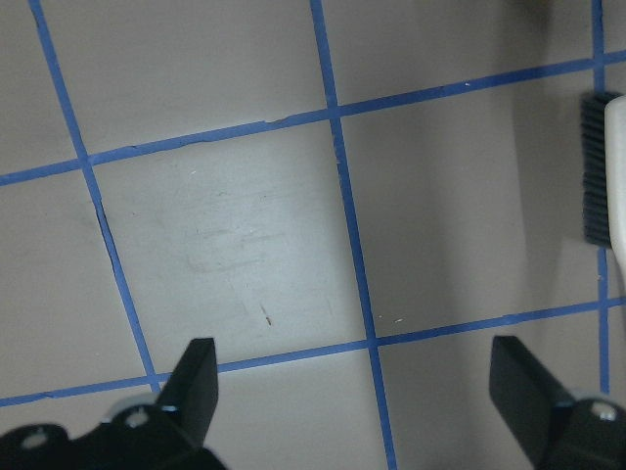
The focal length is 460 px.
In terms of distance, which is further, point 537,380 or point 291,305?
point 291,305

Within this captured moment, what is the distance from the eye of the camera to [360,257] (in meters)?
0.456

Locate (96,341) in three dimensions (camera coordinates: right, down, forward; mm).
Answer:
(-236, 113, 480)

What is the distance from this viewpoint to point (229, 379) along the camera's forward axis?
49.1 centimetres

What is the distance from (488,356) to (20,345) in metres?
0.495

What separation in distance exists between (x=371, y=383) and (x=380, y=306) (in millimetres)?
90

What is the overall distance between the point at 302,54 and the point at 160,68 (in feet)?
0.418

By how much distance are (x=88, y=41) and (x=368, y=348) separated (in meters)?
0.394

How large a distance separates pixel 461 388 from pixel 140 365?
1.132ft

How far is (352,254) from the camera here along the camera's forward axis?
455 millimetres

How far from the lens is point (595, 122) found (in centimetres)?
42.1

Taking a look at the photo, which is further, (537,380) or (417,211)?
(417,211)

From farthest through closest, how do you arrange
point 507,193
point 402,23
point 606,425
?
point 507,193 > point 402,23 > point 606,425

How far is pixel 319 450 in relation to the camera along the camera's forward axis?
0.516m

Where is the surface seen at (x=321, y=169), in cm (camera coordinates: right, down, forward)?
(0.0, -6.0, 43.3)

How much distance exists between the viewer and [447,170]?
433 mm

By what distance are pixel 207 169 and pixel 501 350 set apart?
352 mm

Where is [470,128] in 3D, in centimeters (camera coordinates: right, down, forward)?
(13.8, -9.7, 42.3)

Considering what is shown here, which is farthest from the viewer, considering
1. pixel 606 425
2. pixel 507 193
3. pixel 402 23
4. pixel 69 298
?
pixel 69 298

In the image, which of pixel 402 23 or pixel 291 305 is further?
pixel 291 305

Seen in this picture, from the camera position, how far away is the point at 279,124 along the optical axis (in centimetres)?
42.2

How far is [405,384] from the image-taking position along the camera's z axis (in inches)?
19.42

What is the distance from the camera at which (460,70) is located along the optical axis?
40.9cm
